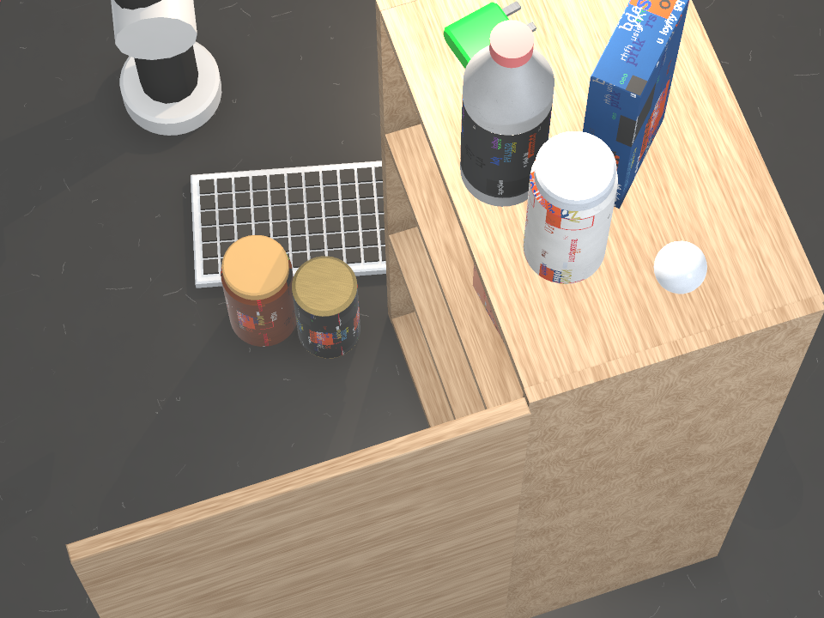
Determine whether the spot at x=175, y=57 is positioned at a distance of less than 1.1 m from the camera.
Answer: no
How much more depth does the can at x=326, y=306 have than the box at x=634, y=83? I need it in m.
Answer: 0.68 m
I'm trying to tell which is farther from the camera, the spot at x=415, y=384 or the spot at x=463, y=103.
Answer: the spot at x=415, y=384
Give me the range from the camera to the jar at x=258, y=290. I need it in m.
Answer: 2.14 m
Between the box at x=634, y=83 and the spot at x=463, y=103, what's the distance? I need it in m.
Answer: 0.13 m
Find the distance between the bottle at x=505, y=115 and the jar at x=258, y=290. I need it in m.
Answer: 0.69 m
